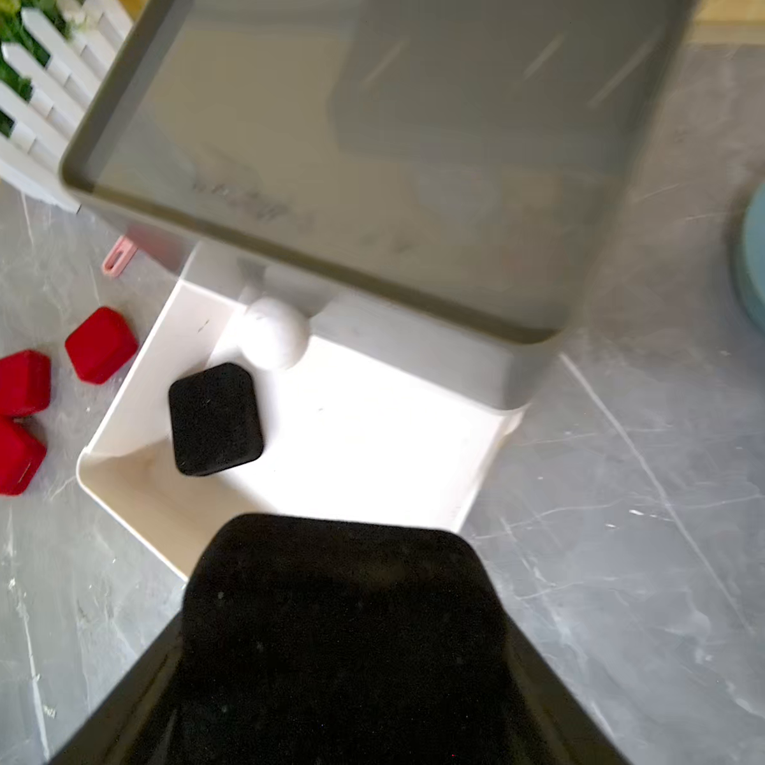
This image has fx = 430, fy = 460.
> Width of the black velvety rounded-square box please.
To grasp the black velvety rounded-square box, the gripper must open about 0.057m.
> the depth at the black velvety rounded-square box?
From where the picture was taken, the black velvety rounded-square box is about 0.269m away.
